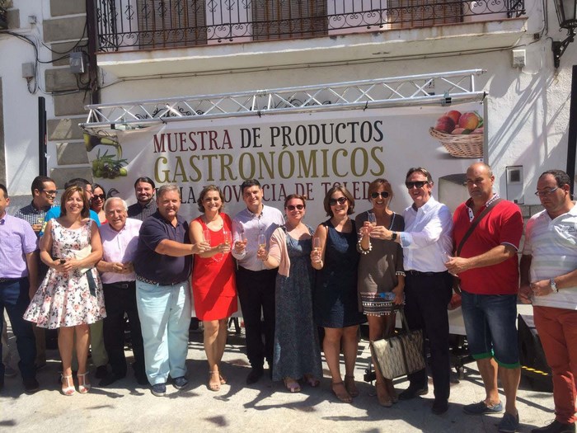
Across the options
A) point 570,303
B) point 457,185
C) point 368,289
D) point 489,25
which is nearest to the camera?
point 570,303

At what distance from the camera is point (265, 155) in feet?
15.6

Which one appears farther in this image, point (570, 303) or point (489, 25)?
point (489, 25)

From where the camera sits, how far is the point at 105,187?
16.8 ft

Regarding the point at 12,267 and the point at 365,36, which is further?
the point at 365,36

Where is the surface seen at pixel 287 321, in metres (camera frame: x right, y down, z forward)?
(-0.01, 0.84, 3.86)

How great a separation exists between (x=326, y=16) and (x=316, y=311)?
5.04 meters

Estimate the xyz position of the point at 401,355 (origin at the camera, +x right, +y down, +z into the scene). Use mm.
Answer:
(826, 1015, 3506)

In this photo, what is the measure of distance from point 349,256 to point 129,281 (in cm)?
190

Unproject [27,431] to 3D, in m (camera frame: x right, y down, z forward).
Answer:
(-1.87, 1.54, 3.46)

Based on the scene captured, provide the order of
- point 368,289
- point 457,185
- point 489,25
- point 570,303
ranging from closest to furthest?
point 570,303, point 368,289, point 457,185, point 489,25

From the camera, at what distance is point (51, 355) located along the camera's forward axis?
4961 millimetres

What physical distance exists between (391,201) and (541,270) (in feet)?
5.19

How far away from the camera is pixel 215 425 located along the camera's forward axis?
3457mm

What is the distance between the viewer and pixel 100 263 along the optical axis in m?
3.99

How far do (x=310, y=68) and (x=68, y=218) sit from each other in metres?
4.82

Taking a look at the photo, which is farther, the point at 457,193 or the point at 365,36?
the point at 365,36

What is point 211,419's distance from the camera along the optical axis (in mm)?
3539

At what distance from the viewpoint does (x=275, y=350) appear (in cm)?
390

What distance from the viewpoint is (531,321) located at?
4.16 metres

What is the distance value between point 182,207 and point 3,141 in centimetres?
514

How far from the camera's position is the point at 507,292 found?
3127 millimetres

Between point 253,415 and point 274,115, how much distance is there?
270 centimetres
